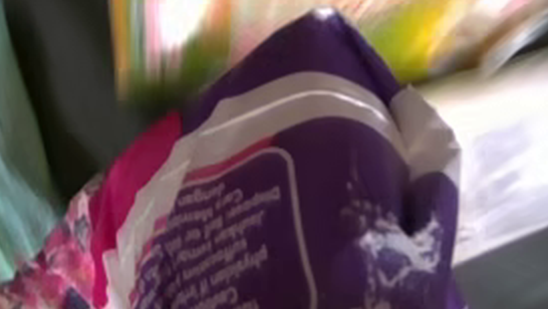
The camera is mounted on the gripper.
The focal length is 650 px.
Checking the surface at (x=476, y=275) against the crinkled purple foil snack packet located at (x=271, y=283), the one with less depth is the crinkled purple foil snack packet located at (x=271, y=283).
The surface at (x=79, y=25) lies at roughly 229 mm from the camera.
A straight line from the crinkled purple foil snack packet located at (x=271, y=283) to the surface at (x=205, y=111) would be 31 mm long.
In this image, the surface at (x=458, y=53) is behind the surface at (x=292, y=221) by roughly 134 mm.
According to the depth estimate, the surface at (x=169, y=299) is 80 mm from the camera.
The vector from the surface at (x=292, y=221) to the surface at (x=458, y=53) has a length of 151 mm.
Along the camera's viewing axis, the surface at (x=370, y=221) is 75 mm out.
